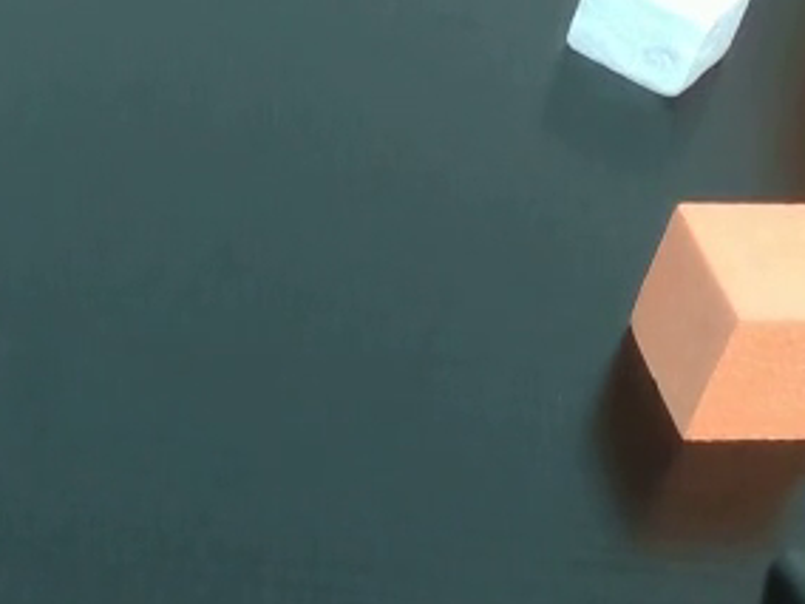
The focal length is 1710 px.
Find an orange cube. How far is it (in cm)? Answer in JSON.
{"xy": [761, 319], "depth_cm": 35.4}
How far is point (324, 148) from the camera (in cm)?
43.8
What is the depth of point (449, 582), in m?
0.34
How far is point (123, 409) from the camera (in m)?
0.36
